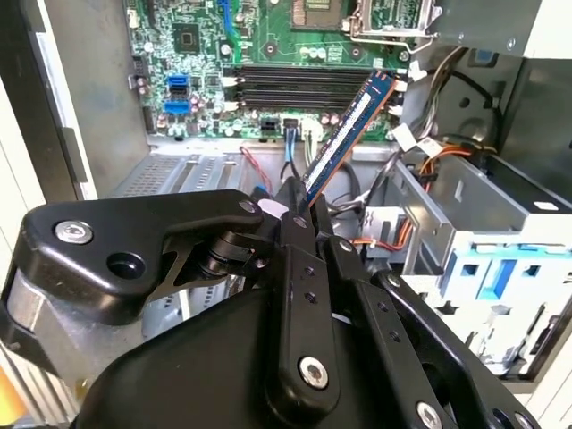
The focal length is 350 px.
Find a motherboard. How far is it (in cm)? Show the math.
Position in the image: (247, 69)
Edges: (135, 70), (406, 70)
Span in pixels = 406 - 135 = 271 px
Physical span: about 23.9 cm
Depth = focal length * physical span / span in pixels = 350 * 23.9 / 271 = 30.9 cm
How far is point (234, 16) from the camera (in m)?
0.293
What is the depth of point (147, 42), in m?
0.300
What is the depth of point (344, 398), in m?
0.068
